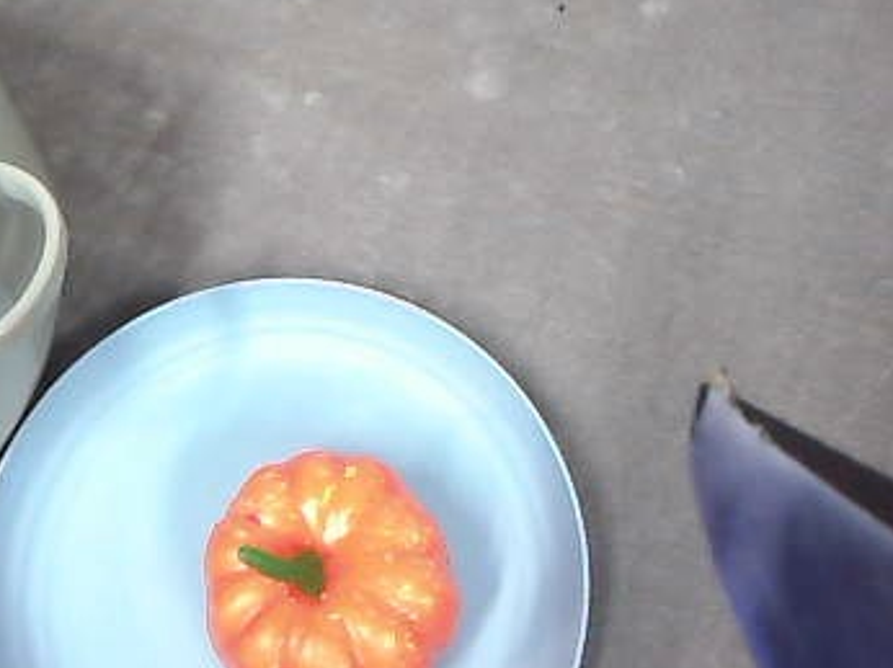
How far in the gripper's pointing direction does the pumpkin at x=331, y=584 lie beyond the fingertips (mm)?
Something like 158 mm.
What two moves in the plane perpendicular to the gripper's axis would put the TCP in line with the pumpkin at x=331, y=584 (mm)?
Move 9 mm right and 157 mm down.
